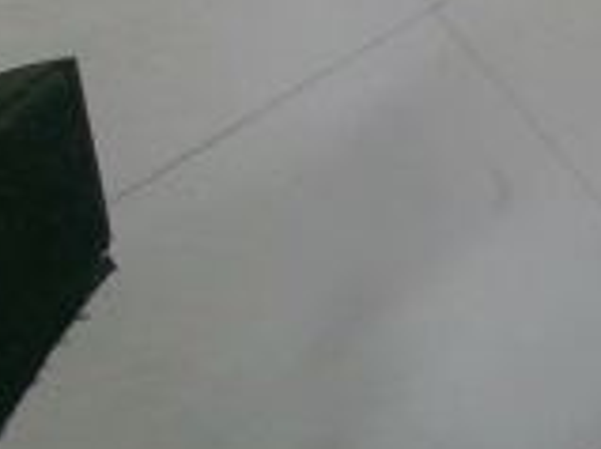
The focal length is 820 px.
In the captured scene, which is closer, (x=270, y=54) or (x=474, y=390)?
(x=474, y=390)

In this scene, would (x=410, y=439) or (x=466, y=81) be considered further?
(x=466, y=81)

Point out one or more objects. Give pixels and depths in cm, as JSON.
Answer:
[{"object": "pale table sheet", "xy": [394, 96], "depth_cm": 19.5}]

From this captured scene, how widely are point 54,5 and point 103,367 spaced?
8.3cm

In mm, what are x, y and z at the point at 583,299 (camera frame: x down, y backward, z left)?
(18, -183, -66)

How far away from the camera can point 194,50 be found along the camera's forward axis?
0.635 feet

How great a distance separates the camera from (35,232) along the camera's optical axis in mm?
84

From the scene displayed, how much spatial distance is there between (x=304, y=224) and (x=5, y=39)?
0.252 ft

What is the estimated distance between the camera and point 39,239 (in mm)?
85

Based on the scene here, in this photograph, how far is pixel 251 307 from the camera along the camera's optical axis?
175 mm

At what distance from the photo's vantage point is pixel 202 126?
0.616ft

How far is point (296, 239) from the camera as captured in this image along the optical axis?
0.594ft

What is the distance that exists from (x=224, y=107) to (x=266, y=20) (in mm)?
26

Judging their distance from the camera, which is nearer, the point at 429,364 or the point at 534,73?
the point at 429,364

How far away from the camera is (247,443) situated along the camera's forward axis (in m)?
0.17

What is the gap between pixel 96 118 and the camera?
0.18 metres

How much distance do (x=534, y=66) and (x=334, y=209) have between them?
2.63 inches

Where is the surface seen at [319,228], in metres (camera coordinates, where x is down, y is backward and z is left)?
(0.001, -0.182, -0.005)
